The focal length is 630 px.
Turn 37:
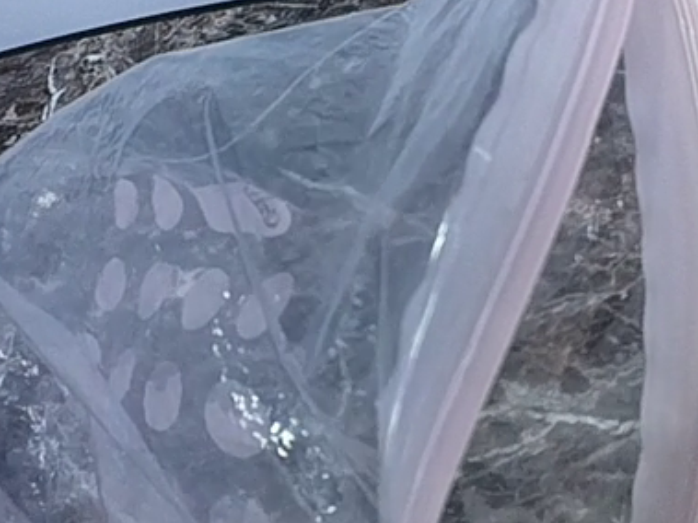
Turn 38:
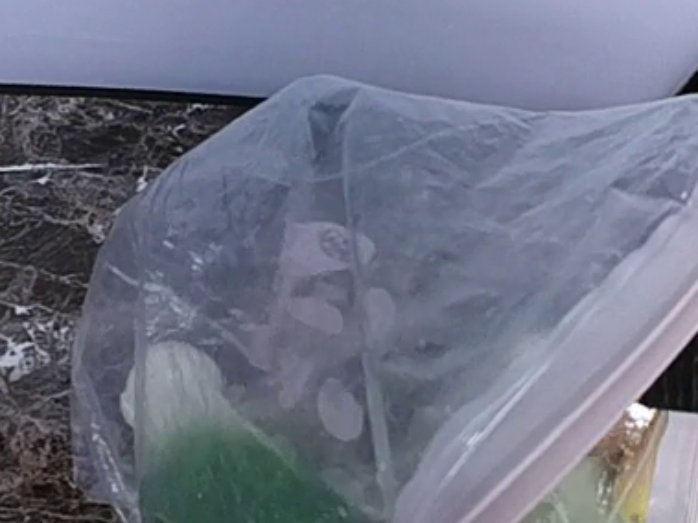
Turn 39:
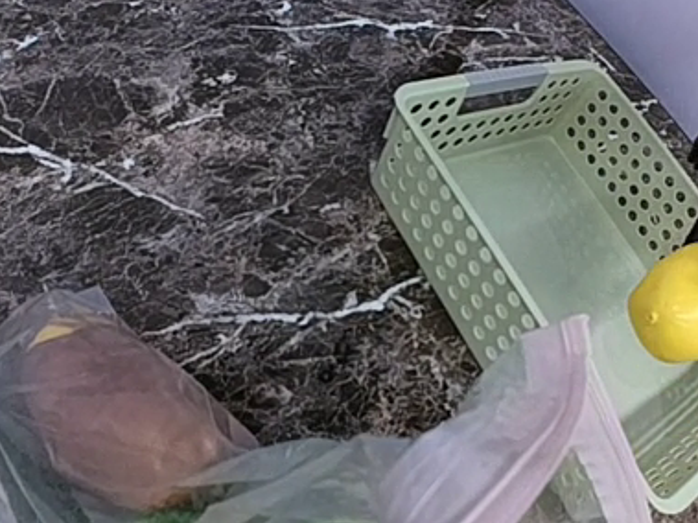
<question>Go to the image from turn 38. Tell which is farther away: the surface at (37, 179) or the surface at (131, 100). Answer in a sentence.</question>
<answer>From the camera's viewpoint, the farther of the surface at (37, 179) and the surface at (131, 100) is the surface at (131, 100).</answer>
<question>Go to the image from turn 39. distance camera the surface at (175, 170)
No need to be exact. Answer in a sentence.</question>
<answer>In camera coordinates, the surface at (175, 170) has a depth of 40cm.</answer>
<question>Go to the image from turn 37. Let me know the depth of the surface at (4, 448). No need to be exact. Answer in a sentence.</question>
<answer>The z-distance from the camera to the surface at (4, 448) is 31cm.</answer>
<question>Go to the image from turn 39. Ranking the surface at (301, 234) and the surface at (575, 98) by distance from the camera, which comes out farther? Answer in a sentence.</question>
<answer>Of the surface at (301, 234) and the surface at (575, 98), the more distant from the viewpoint is the surface at (575, 98).</answer>
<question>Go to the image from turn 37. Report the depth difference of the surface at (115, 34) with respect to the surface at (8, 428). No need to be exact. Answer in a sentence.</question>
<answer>The difference in camera distance, the surface at (115, 34) minus the surface at (8, 428), is 16cm.</answer>
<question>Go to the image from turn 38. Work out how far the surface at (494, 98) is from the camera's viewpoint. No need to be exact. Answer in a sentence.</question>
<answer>The z-distance from the camera to the surface at (494, 98) is 67cm.</answer>
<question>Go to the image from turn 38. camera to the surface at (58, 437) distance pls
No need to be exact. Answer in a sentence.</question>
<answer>Looking through the camera, the surface at (58, 437) is about 34cm away.</answer>
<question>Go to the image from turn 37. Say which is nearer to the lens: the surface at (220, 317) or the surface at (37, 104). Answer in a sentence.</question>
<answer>Between the surface at (37, 104) and the surface at (220, 317), the nearer to the camera turns out to be the surface at (220, 317).</answer>
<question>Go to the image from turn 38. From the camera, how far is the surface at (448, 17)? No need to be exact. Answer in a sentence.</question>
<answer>The distance between the lens and the surface at (448, 17) is 56cm.</answer>
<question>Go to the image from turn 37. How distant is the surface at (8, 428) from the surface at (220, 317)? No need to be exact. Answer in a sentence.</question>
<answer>The straight-line distance between the surface at (220, 317) and the surface at (8, 428) is 14cm.</answer>
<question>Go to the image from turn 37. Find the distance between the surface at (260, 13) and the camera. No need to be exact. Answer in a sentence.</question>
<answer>The surface at (260, 13) lies at roughly 46cm from the camera.</answer>
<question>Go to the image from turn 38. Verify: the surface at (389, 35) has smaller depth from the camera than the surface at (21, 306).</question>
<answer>no</answer>
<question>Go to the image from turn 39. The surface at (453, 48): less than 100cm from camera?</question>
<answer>yes</answer>
